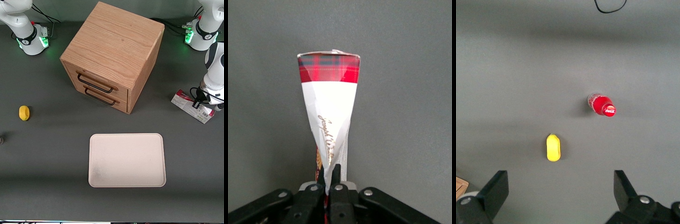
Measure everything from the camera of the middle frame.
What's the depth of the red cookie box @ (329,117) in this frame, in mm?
129 mm
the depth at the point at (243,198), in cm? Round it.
23 cm
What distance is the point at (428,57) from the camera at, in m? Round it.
0.22 m
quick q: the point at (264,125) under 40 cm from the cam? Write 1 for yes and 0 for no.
1
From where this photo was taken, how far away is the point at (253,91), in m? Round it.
0.22 m
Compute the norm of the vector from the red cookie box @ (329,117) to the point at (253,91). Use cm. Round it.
13 cm
